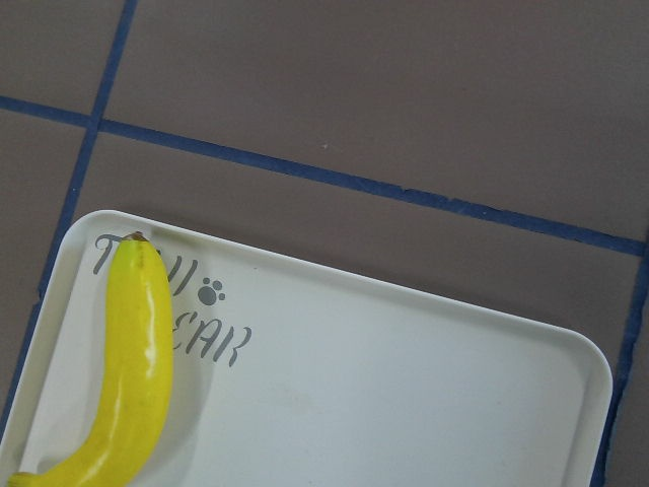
Seen from the camera, the spot at (322, 184) lies at a depth of 335 millimeters.
Relative to the camera, the spot at (80, 142) sits at a depth of 356 millimeters.
The spot at (322, 184) and the spot at (312, 190) sit about 8 millimeters from each other.
The range from the camera to the spot at (255, 123) is 344 millimeters.
The Euclidean distance from the spot at (255, 123) to the spot at (93, 387) measures 223 millimeters.
The direct distance between the spot at (80, 142) and the spot at (75, 205) works out to 48 millimeters.
The depth of the spot at (368, 260) is 327 millimeters.
